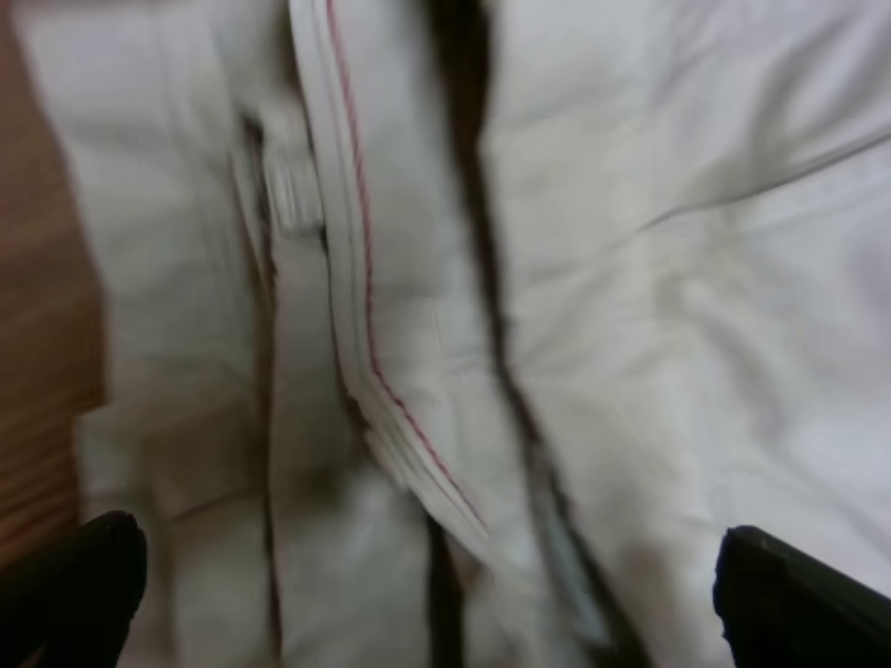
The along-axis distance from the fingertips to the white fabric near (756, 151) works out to 12.6cm.
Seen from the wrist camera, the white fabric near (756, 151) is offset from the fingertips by 10.2cm right.
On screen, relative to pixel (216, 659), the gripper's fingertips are higher.
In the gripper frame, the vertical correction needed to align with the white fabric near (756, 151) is 4.1cm up.
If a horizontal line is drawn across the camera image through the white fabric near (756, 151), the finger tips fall below it.
